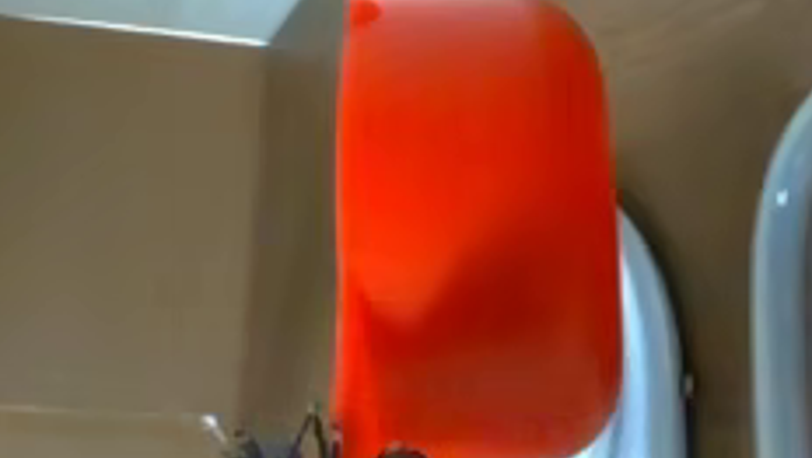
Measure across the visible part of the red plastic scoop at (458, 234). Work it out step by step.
Actual size ≈ 2.9 cm
Endpoints: (341, 234), (614, 234)
Apparent size = 614 − 341 = 273 px
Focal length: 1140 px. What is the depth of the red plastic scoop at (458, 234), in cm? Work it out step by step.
Depth = focal length × actual size ÷ apparent size = 1140 × 2.9 ÷ 273 = 12.1 cm
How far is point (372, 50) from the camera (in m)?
0.124
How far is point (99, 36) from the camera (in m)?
1.259
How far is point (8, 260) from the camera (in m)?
1.188
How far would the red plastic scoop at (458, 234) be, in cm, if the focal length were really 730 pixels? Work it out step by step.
Depth = focal length × actual size ÷ apparent size = 730 × 2.9 ÷ 273 = 7.8 cm
